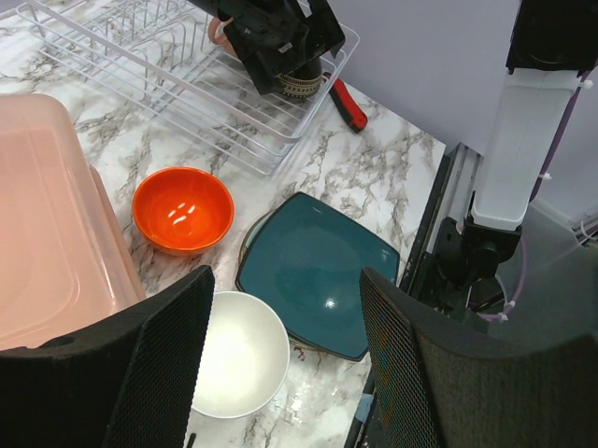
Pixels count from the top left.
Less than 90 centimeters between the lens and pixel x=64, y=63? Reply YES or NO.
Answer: YES
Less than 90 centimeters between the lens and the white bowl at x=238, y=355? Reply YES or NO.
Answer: YES
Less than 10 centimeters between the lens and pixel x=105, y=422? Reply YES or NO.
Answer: YES
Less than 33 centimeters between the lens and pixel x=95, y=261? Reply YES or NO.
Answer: YES
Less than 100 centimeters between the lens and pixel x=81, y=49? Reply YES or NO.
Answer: YES
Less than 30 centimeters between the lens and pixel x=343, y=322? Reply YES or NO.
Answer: NO
